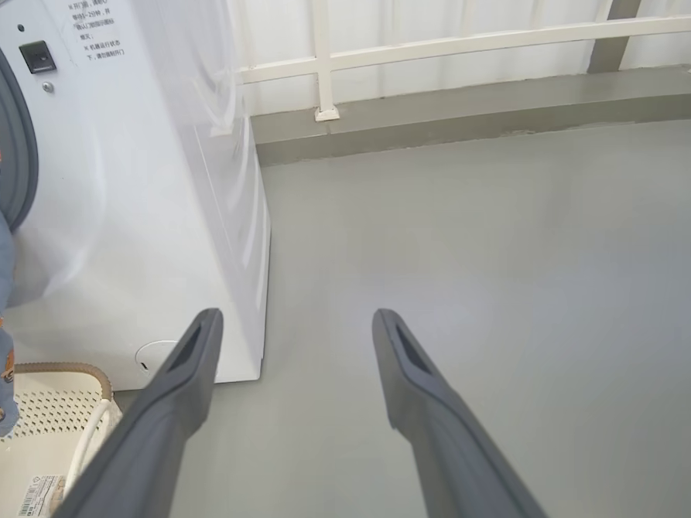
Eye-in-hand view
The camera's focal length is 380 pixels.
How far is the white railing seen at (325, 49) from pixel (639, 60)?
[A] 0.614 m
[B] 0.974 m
B
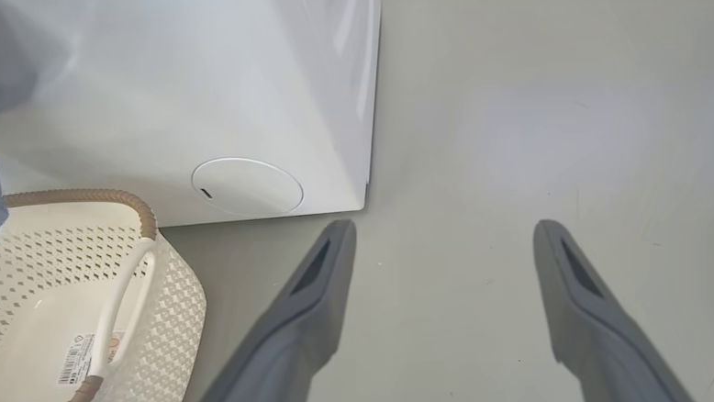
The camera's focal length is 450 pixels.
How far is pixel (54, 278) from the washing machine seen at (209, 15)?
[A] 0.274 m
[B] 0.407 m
B
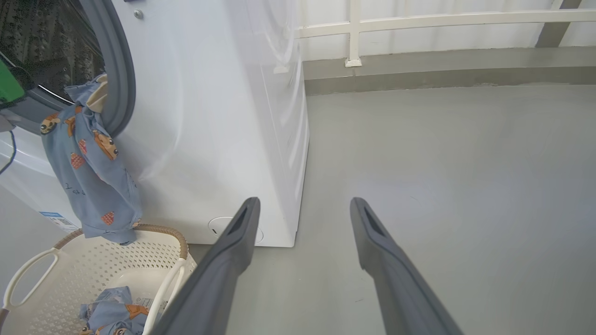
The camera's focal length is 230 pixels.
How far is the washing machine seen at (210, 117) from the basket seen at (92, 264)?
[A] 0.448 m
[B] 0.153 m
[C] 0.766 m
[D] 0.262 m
A
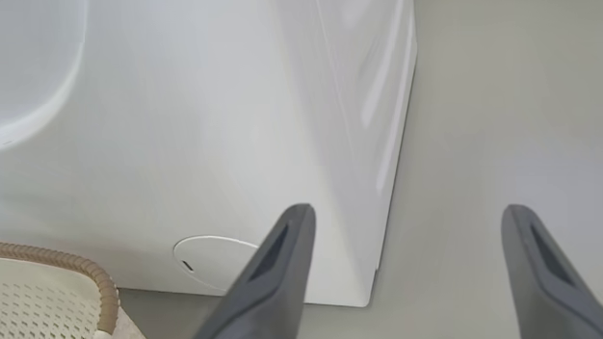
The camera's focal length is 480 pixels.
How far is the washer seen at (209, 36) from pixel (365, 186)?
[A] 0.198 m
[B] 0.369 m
A
